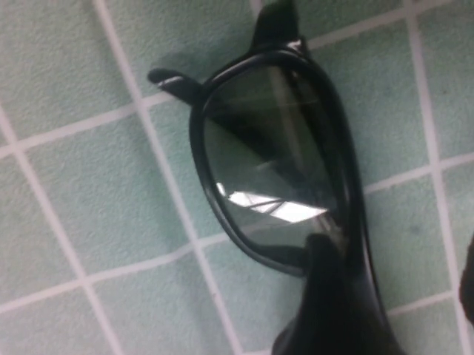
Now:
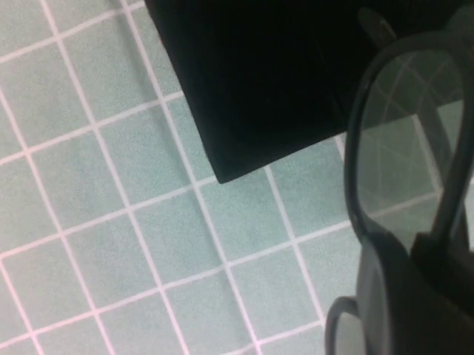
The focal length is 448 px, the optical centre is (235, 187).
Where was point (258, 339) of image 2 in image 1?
[201, 236]
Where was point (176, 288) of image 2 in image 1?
[46, 149]
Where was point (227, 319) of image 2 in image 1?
[145, 205]
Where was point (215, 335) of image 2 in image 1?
[127, 231]
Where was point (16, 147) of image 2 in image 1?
out of view
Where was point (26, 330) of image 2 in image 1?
out of view
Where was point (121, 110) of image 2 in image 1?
out of view
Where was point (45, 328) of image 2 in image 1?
out of view
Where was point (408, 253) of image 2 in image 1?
on the gripper
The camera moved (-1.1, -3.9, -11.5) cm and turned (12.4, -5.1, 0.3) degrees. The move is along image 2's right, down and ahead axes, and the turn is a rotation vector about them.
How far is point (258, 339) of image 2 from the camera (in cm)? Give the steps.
Same point in image 1: (201, 236)
Lens distortion: small
Without the rotation = (201, 236) rotated by (-12.4, 5.1, -0.3) degrees = (241, 338)
Shift in x = 241 - 258 = -17 px
Pixels from centre = 241 - 235 = 6 px
Depth = (focal length * move right - pixels from centre * move ahead) / shift = (448 * (-1.1) - 6 * (-11.5)) / (-17) = (-492.8 - (-69)) / (-17) = -423.8 / (-17) = 24.9 cm
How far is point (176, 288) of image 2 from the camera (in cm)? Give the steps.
Same point in image 1: (46, 149)
Lens distortion: small
Without the rotation = (46, 149) rotated by (-12.4, 5.1, -0.3) degrees = (91, 247)
Shift in x = 91 - 176 = -85 px
Pixels from centre = 91 - 235 = -144 px
Depth = (focal length * move right - pixels from centre * move ahead) / shift = (448 * (-1.1) - (-144) * (-11.5)) / (-85) = (-492.8 - 1656) / (-85) = -2148.8 / (-85) = 25.3 cm
